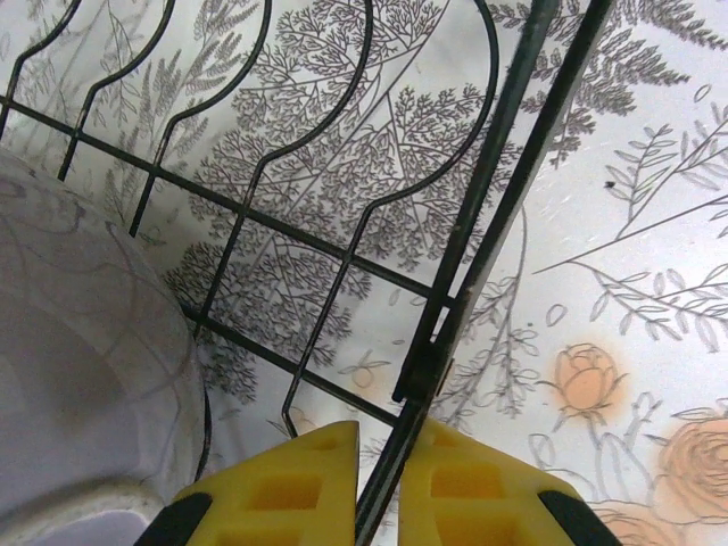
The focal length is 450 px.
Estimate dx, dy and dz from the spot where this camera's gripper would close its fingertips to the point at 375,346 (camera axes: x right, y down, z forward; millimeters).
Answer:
(2, -12, 52)

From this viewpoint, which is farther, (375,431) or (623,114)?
(623,114)

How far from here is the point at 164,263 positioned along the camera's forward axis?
0.17 m

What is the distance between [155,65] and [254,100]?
47 mm

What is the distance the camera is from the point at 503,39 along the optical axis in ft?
0.44

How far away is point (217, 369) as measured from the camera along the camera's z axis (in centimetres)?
16.2

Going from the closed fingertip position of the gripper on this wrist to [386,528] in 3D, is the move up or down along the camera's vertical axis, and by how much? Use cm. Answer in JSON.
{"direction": "down", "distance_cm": 4.7}

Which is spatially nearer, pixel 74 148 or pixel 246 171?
pixel 246 171

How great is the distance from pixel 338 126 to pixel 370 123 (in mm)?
11

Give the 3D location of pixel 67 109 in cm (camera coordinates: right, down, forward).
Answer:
(-12.4, -6.8, 18.2)

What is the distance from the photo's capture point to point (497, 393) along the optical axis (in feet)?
0.44

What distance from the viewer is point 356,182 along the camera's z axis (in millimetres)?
147

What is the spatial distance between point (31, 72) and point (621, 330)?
0.811ft

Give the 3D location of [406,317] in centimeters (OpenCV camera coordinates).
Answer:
(1.3, 1.4, 14.3)

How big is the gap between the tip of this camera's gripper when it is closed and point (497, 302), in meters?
0.06

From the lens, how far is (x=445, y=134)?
139 mm

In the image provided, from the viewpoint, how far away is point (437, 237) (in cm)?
14.0

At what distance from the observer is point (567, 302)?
0.13 metres

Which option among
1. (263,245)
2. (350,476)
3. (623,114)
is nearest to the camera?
(350,476)

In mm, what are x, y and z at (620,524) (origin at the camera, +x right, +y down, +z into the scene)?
(72, 72, 125)

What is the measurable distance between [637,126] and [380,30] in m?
0.08

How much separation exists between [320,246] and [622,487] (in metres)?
0.12

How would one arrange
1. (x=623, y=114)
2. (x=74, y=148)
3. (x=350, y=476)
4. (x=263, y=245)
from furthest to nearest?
(x=74, y=148) > (x=263, y=245) > (x=623, y=114) > (x=350, y=476)

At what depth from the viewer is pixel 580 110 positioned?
0.13 meters

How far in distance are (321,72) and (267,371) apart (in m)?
0.10

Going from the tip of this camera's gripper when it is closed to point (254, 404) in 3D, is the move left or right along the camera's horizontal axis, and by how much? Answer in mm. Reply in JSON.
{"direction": "left", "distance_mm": 42}
